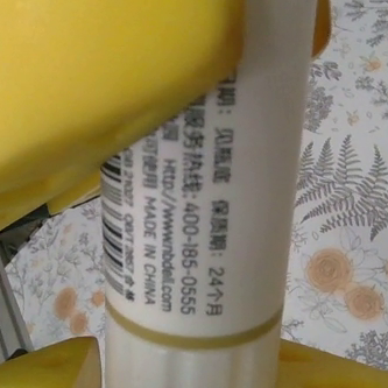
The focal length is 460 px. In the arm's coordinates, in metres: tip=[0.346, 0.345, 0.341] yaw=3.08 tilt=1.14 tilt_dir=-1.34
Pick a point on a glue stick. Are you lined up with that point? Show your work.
Glue stick: at (225, 162)
Going straight down, the gripper lands at: (170, 357)
Gap right in the image: about 0.038 m
Gap up in the image: about 0.004 m
Image right, in the arm's axes = (cos(yaw), sin(yaw)) = (cos(3.08), sin(3.08)) = (-0.998, 0.062)
Image up, in the arm's axes = (-sin(yaw), cos(yaw)) = (-0.062, -0.998)
Move = gap right * image right + gap up * image up = 0.038 * (-0.998, 0.062) + 0.004 * (-0.062, -0.998) = (-0.038, -0.002) m
New position = tip + move = (0.346, 0.345) + (-0.038, -0.002) = (0.308, 0.343) m
Length of the move = sqrt((-0.038)^2 + (-0.002)^2) = 0.038 m
Lined up (within 0.02 m)? 0.038 >= 0.02, so no
